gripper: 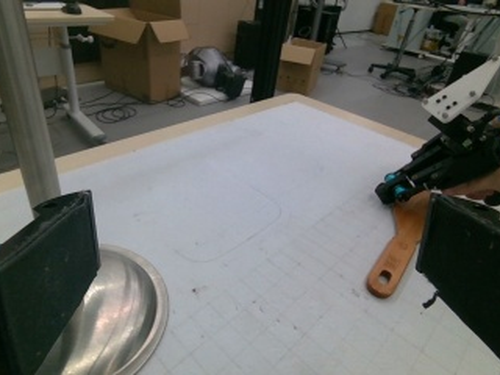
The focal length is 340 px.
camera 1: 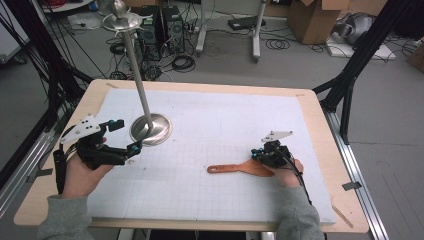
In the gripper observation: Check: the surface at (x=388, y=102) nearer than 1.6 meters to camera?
Nope

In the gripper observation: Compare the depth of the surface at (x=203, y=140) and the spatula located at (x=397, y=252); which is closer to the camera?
The spatula located at (x=397, y=252) sits closer.

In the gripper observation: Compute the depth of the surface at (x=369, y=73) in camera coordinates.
About 3.731 meters from the camera.

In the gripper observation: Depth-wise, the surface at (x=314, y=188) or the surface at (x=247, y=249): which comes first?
The surface at (x=247, y=249) is closer.

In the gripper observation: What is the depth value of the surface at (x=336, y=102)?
Close to 2.819 meters.

